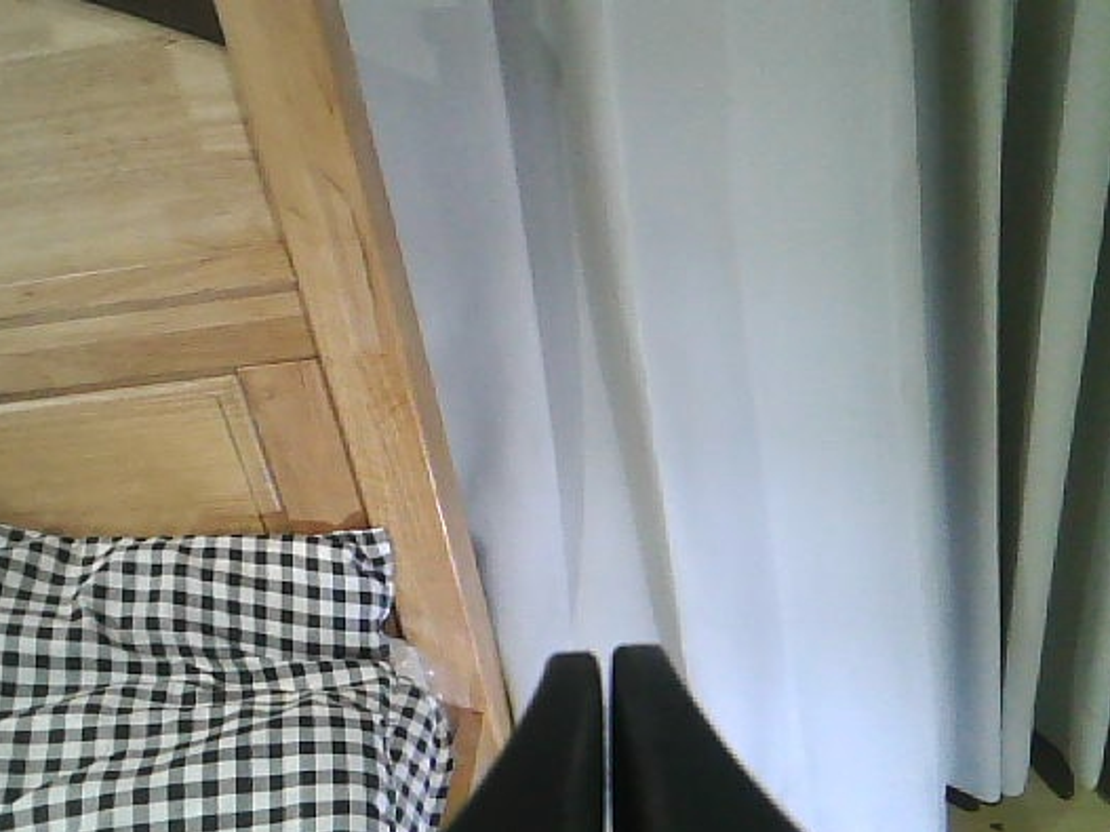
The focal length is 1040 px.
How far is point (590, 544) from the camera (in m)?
0.946
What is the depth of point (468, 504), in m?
0.926
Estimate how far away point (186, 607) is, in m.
0.803
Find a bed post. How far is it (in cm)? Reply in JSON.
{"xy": [289, 47], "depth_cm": 66.7}
